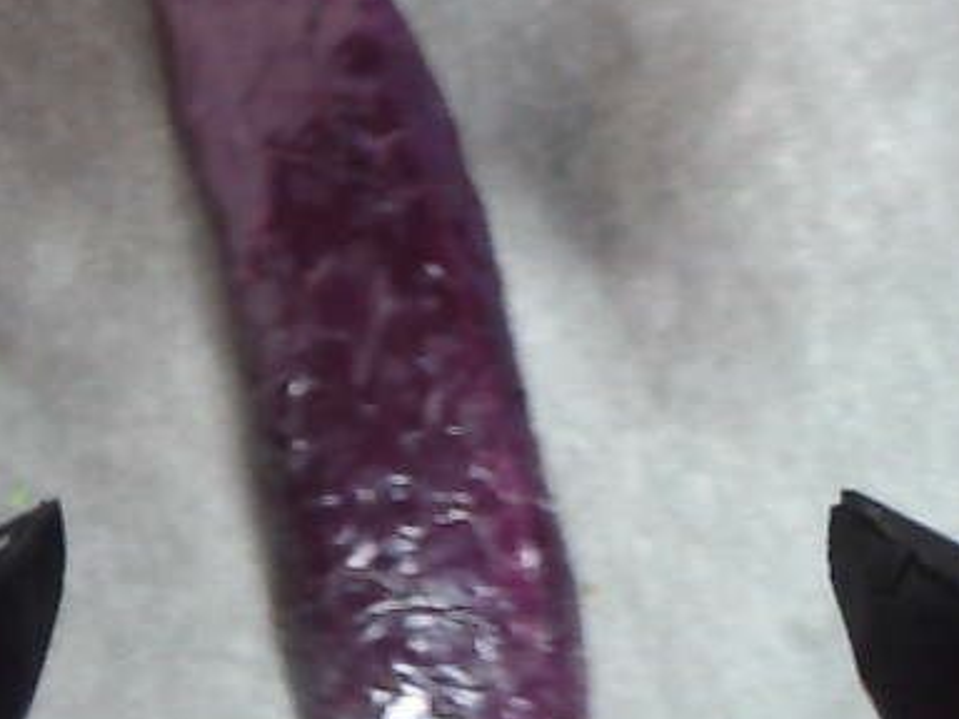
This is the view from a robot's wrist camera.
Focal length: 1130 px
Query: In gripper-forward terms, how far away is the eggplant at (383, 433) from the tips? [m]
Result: 0.012 m
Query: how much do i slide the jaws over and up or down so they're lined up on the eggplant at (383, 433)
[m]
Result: 0.008 m to the left / 0.007 m up
